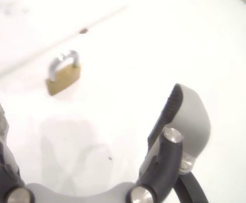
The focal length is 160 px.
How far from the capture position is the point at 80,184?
16.6 centimetres

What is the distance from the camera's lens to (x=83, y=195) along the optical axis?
164 millimetres

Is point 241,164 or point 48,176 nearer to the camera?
point 48,176

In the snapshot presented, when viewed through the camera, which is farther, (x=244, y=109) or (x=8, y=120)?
(x=244, y=109)

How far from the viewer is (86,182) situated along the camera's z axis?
0.169m

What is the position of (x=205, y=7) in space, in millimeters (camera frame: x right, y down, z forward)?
(158, -179, 328)

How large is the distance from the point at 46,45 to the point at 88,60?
0.063 metres

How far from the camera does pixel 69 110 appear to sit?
0.188 metres

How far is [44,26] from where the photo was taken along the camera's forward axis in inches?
8.44

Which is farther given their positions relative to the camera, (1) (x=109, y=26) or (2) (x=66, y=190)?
(1) (x=109, y=26)

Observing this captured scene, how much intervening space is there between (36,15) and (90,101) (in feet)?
0.522

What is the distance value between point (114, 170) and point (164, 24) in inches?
9.63

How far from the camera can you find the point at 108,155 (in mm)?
186

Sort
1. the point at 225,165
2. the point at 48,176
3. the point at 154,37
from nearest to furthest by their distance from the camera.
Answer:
the point at 48,176, the point at 225,165, the point at 154,37

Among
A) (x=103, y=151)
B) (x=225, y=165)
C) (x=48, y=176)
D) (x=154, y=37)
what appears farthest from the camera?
(x=154, y=37)

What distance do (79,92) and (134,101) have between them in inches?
2.82

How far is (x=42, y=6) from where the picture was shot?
225 millimetres

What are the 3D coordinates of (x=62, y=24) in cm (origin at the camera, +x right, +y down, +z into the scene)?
(-8.9, -11.7, 22.6)

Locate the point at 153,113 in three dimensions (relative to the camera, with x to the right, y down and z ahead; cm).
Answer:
(3.8, 1.5, 22.2)

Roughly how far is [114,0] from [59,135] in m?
0.247

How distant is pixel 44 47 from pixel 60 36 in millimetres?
29

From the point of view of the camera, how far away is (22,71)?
18.2 centimetres

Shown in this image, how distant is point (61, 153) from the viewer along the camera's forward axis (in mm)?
170
